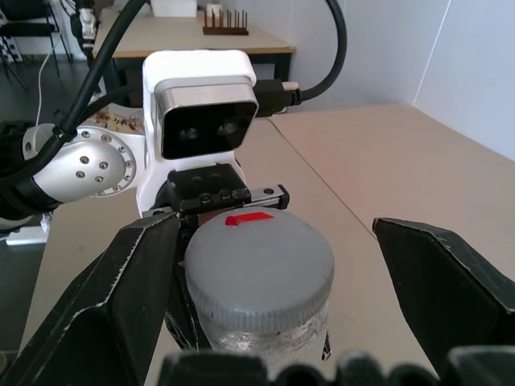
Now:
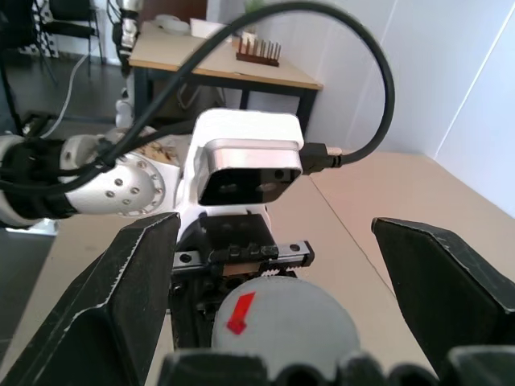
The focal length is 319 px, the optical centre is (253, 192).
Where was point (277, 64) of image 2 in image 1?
[246, 33]
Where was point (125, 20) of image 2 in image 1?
[81, 10]
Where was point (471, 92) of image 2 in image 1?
[441, 30]
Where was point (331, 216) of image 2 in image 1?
[316, 176]
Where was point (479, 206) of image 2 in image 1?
[461, 144]
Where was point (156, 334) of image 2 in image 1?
on the gripper
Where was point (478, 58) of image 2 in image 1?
out of view
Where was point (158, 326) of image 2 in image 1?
on the gripper
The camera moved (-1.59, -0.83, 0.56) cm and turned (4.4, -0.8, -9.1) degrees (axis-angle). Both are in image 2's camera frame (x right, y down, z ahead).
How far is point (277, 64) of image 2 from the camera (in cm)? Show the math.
Match in image 1: (246, 33)
Lens distortion: small
With the camera's turn undone = (246, 33) rotated by (-4.4, 0.8, 9.1) degrees = (273, 64)
Disparity in x = 273 - 277 = -4 px, too small to triangulate
Estimated depth ≈ 125.2 cm
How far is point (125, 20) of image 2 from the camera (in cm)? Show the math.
Match in image 1: (81, 10)
Lens distortion: small
With the camera's turn undone = (81, 10) rotated by (-4.4, 0.8, 9.1) degrees = (121, 19)
Disparity in x = 121 - 125 = -4 px, too small to triangulate
Estimated depth ≈ 116.1 cm
